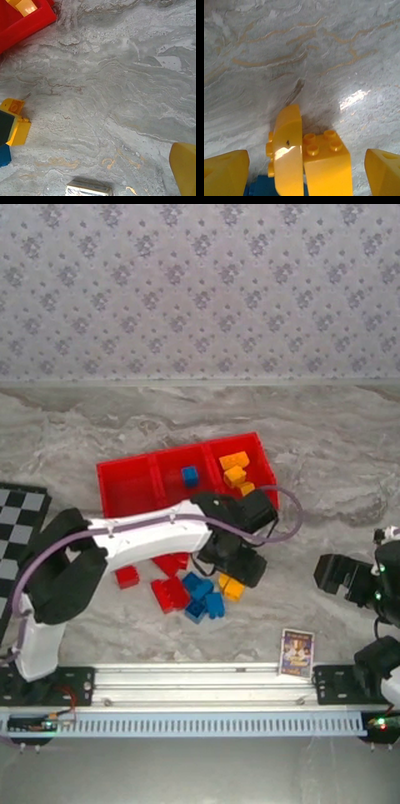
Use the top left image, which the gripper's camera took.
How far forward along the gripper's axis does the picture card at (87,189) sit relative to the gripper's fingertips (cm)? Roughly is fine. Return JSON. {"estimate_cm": 8}
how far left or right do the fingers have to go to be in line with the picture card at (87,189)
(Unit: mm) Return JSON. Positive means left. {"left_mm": -11}
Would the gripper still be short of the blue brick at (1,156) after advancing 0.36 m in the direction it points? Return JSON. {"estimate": false}
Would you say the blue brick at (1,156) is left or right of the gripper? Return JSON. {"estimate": "left"}
